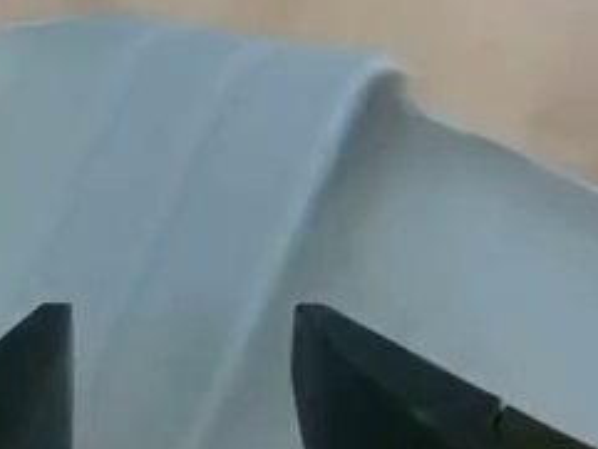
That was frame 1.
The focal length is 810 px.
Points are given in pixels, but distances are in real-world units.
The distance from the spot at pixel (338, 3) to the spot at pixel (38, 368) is 16.0 cm.
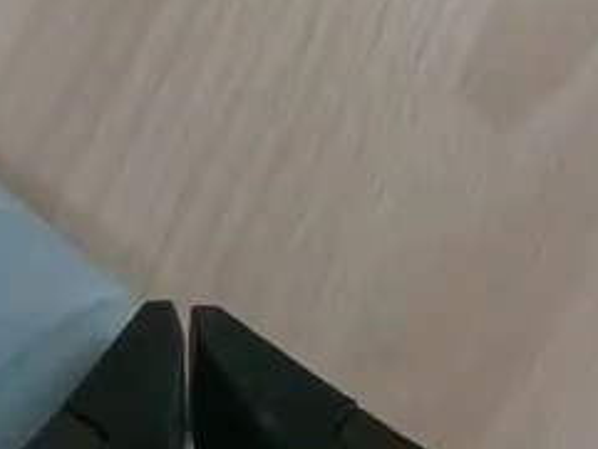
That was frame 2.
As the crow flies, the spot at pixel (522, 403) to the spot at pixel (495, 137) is 4.9 cm.
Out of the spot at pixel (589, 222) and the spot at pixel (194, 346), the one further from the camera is the spot at pixel (589, 222).
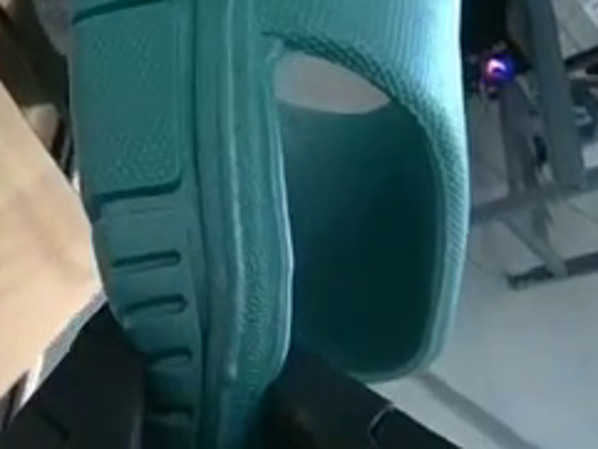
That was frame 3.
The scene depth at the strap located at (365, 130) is 13.5 cm.
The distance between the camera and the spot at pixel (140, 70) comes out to 8.7 cm.
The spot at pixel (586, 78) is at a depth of 393.9 cm.
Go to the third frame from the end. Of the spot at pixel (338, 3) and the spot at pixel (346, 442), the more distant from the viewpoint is the spot at pixel (338, 3).
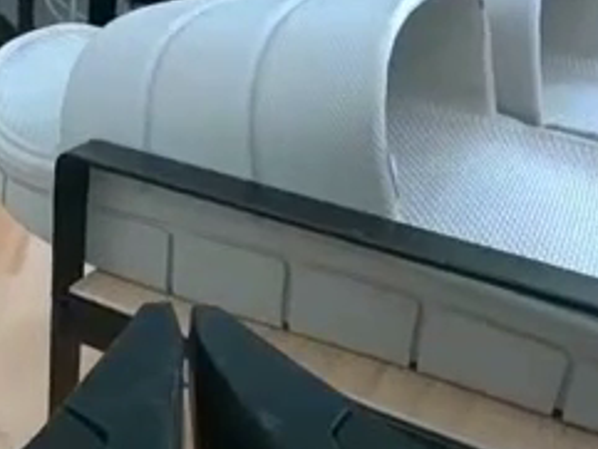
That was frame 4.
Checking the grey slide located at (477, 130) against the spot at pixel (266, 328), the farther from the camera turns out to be the grey slide located at (477, 130).
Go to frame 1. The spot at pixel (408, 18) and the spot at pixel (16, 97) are 10.2 cm apart.
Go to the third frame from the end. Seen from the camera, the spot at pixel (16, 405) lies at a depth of 10.6 cm.
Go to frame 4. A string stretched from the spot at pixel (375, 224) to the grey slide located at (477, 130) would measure 7.4 cm.
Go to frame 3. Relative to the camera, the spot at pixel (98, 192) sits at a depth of 8.8 cm.
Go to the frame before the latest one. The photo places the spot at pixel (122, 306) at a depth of 8.7 cm.
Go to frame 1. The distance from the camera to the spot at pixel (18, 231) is 17.6 cm.
